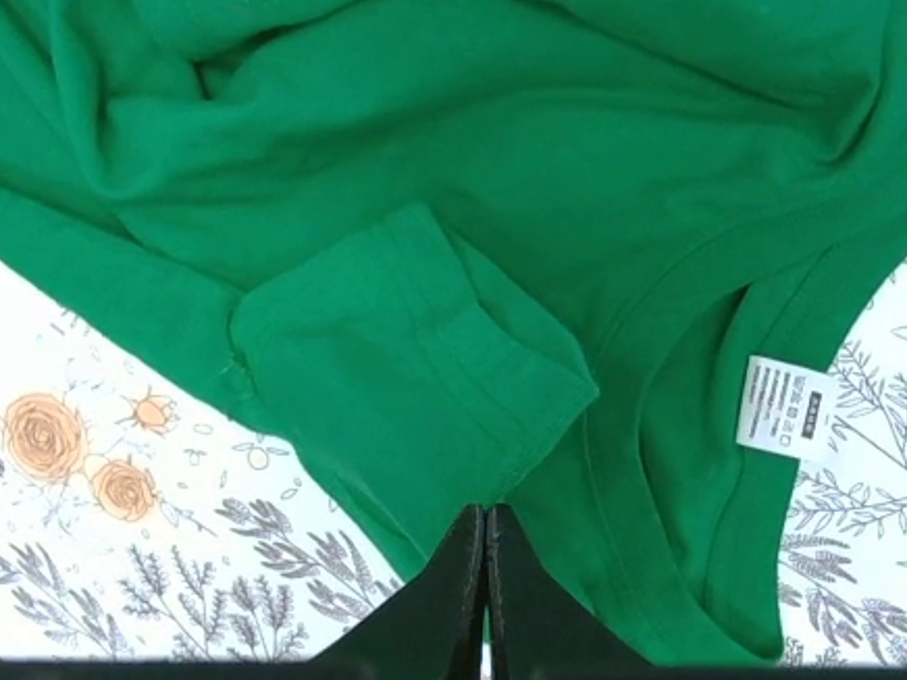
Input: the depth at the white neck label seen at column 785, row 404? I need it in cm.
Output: 28.0
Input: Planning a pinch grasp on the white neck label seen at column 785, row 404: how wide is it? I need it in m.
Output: 0.030
